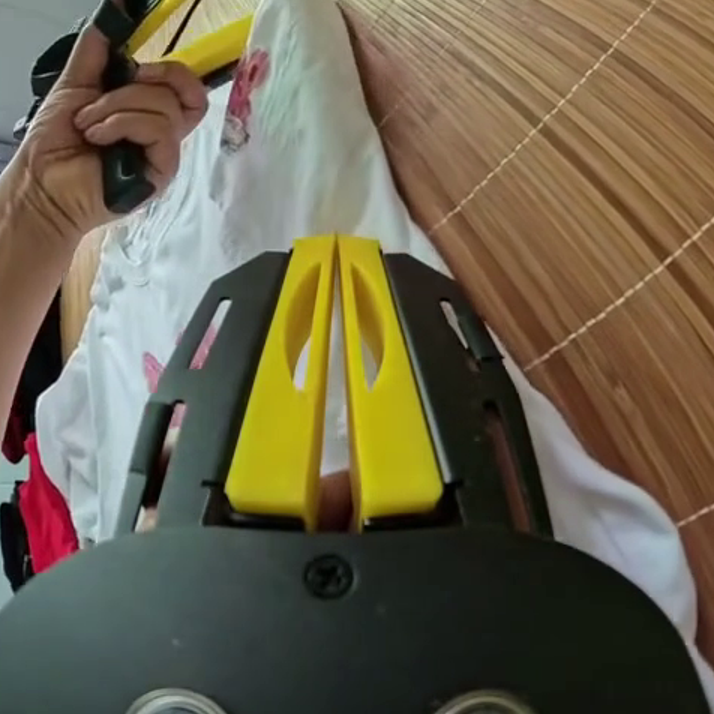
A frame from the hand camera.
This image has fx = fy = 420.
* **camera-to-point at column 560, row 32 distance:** 12.0 centimeters
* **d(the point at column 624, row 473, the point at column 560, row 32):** 16.3 centimeters
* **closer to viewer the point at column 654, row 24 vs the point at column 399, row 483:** The point at column 399, row 483
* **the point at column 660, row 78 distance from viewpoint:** 9.8 centimeters
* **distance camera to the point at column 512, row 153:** 14.2 centimeters
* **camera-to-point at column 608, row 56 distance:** 10.9 centimeters
